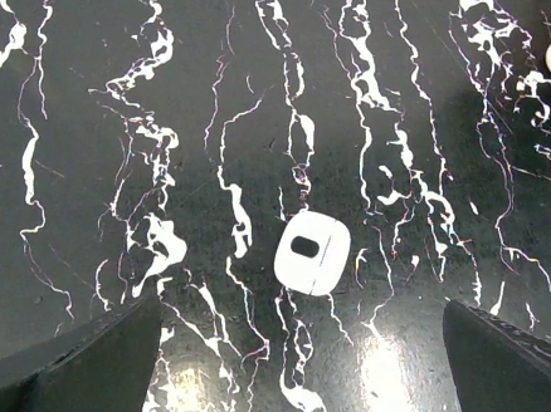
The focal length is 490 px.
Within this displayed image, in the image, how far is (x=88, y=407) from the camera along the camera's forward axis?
0.100m

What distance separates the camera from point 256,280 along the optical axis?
335 mm

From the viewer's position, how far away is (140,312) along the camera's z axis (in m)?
0.131

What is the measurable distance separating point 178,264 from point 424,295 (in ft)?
0.562

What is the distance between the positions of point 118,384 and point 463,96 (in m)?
0.337

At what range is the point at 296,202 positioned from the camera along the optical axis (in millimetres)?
349

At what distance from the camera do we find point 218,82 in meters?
0.373

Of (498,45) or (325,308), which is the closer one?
(325,308)

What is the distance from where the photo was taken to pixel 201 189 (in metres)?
0.352

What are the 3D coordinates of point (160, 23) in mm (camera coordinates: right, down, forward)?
(-86, -137, 386)

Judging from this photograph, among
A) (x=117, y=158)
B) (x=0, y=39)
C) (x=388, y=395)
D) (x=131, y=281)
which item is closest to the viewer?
(x=388, y=395)

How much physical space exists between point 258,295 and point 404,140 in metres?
0.156

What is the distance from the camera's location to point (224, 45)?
381 mm

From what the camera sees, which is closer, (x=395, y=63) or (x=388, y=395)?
(x=388, y=395)

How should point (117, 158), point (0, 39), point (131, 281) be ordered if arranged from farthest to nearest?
point (0, 39) > point (117, 158) > point (131, 281)

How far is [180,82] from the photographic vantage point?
1.225 feet

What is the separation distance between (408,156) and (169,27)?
204 millimetres

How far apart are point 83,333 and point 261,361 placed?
0.748 ft

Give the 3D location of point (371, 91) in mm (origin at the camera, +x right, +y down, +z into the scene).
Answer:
(73, -86, 372)

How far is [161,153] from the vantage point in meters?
0.359

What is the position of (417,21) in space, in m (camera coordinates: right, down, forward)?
(0.111, -0.144, 0.387)

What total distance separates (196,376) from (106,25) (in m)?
0.266
